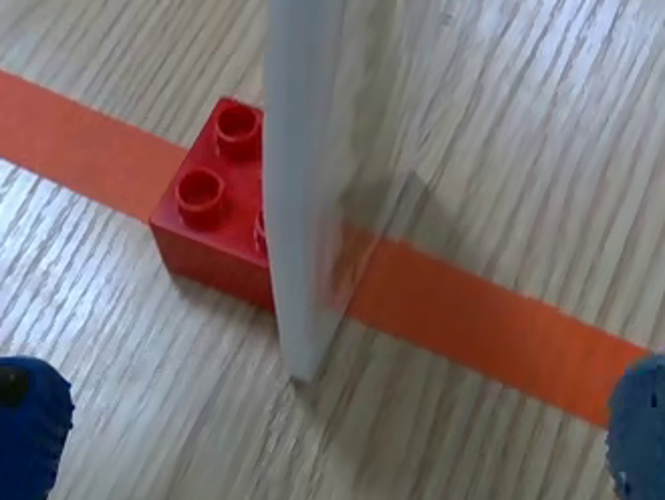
**Question:** how far apart the spot at pixel [647, 265] and the spot at pixel [530, 472]
Use meters.
**Answer:** 0.052m

**Question:** how far apart the spot at pixel [15, 367] and the spot at pixel [434, 357]
Use meters.
**Answer:** 0.081m

**Question:** What's the as-the-crow-flies distance from the spot at pixel [514, 53] to the spot at pixel [595, 321]? Use meters.
**Answer:** 0.067m

**Question:** How much further from the lens than the spot at pixel [15, 367] is the spot at pixel [647, 265]? Use meters.
**Answer:** 0.062m

**Question:** Distance of the spot at pixel [514, 53] from the lens? Use meters.
**Answer:** 0.191m

**Question:** Estimate the camera's range to the spot at pixel [530, 472]. Use meters.
**Answer:** 0.147m

**Question:** Estimate how far from the lens the spot at pixel [595, 321] is. Use meters.
**Answer:** 0.162m

**Question:** Work out how far the spot at pixel [555, 117] is from the camera's viewpoint. Use meters.
**Answer:** 0.184m

